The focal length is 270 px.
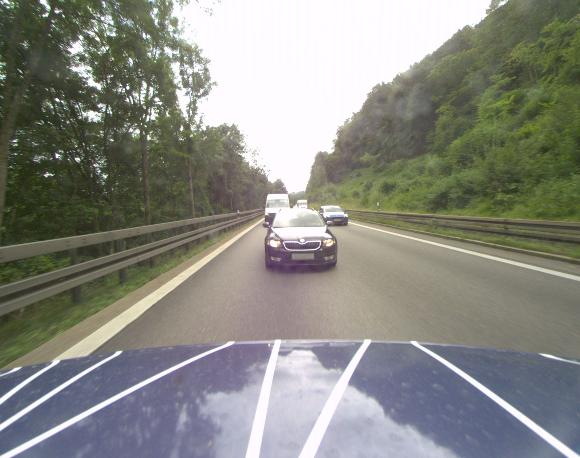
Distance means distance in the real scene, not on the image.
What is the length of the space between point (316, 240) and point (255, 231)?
33.7 feet

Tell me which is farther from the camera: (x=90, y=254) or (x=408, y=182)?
(x=408, y=182)

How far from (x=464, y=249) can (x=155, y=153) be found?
18301 mm

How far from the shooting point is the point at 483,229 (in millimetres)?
9979

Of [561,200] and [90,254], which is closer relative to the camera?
[90,254]

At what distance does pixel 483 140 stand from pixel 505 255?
69.8ft

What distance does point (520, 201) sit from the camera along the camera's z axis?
39.7ft

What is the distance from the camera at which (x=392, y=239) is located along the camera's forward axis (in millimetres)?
11954

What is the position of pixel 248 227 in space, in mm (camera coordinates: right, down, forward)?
(-3382, -162, 20616)

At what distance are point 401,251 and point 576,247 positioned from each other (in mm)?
3966

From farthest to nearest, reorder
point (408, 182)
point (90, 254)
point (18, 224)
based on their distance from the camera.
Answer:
point (408, 182), point (18, 224), point (90, 254)

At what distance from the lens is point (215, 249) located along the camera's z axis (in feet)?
33.7

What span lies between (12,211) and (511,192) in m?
21.1

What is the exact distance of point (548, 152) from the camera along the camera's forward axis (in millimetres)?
14642

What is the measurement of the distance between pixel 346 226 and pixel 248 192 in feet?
137

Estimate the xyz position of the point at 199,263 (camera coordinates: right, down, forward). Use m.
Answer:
(-2.78, 1.03, 7.97)

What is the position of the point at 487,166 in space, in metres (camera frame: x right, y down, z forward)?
(10.79, -3.47, 14.95)

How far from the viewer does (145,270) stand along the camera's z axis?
6973 mm

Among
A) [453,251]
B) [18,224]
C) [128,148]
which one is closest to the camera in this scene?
[453,251]

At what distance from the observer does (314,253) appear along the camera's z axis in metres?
7.30

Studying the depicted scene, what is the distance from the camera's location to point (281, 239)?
7422 mm

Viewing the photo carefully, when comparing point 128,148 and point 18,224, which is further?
point 128,148

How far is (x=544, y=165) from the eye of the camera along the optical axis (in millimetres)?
12831
